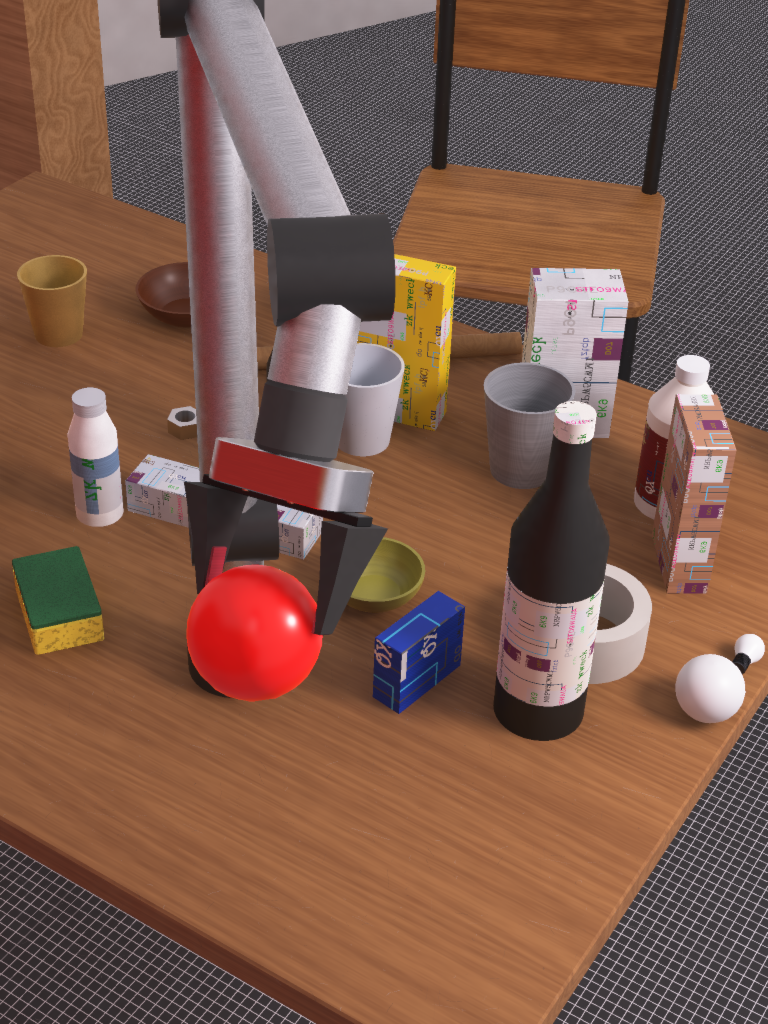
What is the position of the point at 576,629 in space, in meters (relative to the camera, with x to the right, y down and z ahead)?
(0.149, 0.091, 1.273)

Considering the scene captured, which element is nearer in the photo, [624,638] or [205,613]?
[205,613]

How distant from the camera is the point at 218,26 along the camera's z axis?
3.425ft

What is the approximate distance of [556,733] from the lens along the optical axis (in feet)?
4.401

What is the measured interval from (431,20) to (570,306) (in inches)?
131.64

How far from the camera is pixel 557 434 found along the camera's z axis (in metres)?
1.190

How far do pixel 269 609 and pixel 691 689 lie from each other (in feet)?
1.662

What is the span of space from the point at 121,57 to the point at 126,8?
5.05 inches

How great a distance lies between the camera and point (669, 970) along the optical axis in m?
2.167

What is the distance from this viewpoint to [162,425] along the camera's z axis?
167.6cm

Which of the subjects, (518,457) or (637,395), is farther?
(637,395)

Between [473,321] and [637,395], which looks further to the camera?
[473,321]

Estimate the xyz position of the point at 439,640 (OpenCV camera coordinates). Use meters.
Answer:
(0.046, 0.107, 1.360)

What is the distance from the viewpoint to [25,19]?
234.0cm

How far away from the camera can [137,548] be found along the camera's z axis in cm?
152.1

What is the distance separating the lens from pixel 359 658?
1415 millimetres

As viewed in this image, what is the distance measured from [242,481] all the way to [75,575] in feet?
1.655
